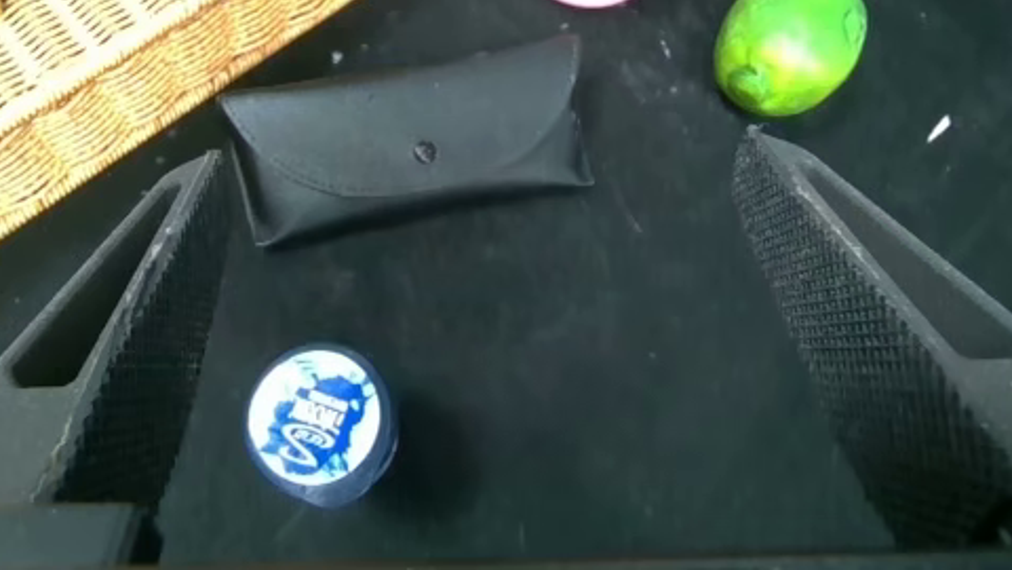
1. Please check if the bottle's width goes beyond 0.1 m.
A) No B) Yes
A) No
2. How far off is the bottle from whoever took this picture?
A) 0.695 m B) 0.116 m C) 0.383 m D) 0.211 m
D) 0.211 m
